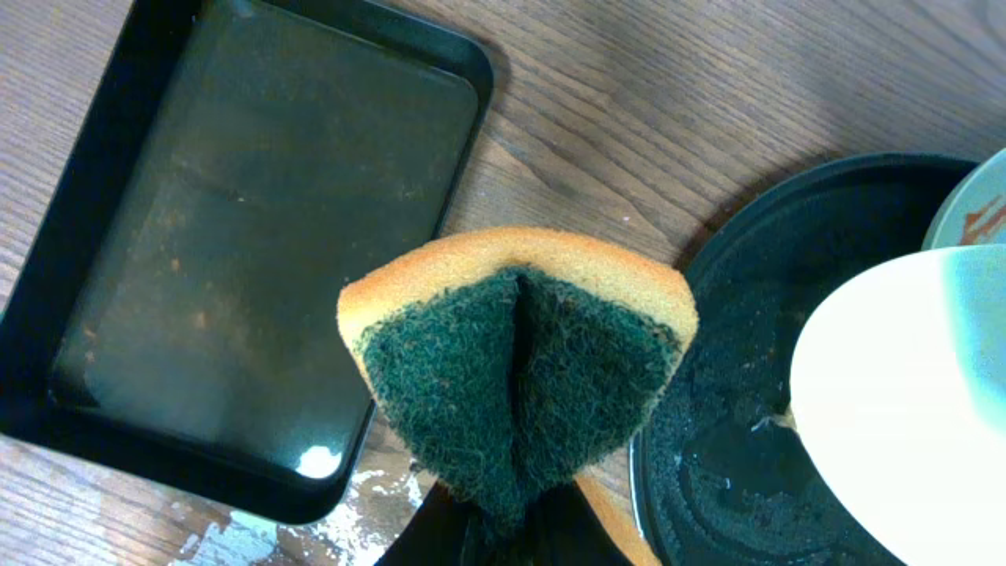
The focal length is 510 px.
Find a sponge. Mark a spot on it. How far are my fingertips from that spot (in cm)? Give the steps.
Where the fingertips would meet: pixel (502, 464), depth ≈ 9.5 cm
Sponge: pixel (519, 329), depth ≈ 7.1 cm
Ahead = object depth − fingertip depth = 7.1 − 9.5 = -2.4 cm
Right of the fingertips ≈ 0.3 cm
Down from the fingertips ≈ -2.7 cm
Total distance = √(ahead² + right² + down²) = √((-2.4)² + 0.3² + (-2.7)²) = 3.6 cm
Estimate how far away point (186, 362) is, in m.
0.29
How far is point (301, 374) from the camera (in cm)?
29.5
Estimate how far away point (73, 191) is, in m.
0.26
